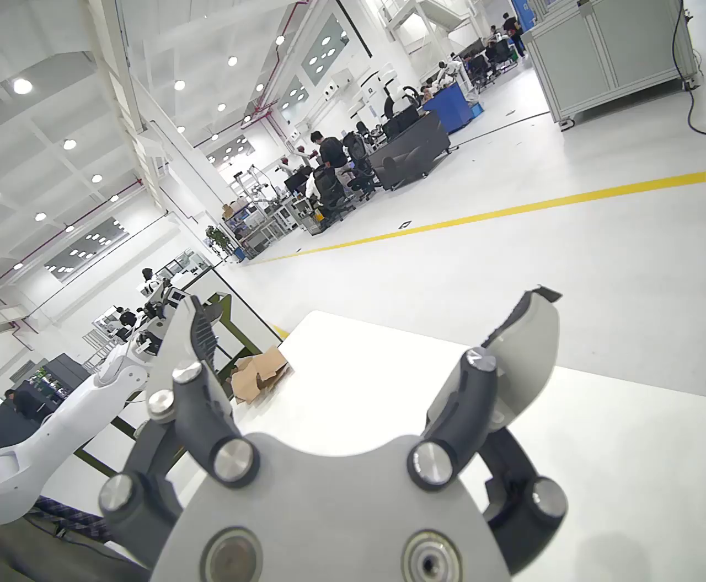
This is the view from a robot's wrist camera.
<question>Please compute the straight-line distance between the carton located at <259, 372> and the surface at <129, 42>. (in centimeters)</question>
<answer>approximately 532.0 centimeters</answer>
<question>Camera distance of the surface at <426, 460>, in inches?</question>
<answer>approximately 2.2 inches</answer>
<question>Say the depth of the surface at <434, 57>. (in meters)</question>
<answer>approximately 4.264 meters</answer>
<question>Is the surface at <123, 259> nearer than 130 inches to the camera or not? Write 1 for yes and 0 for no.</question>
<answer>0</answer>
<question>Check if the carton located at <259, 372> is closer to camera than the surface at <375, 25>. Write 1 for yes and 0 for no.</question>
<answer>1</answer>
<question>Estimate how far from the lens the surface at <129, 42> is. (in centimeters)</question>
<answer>approximately 330.8 centimeters</answer>
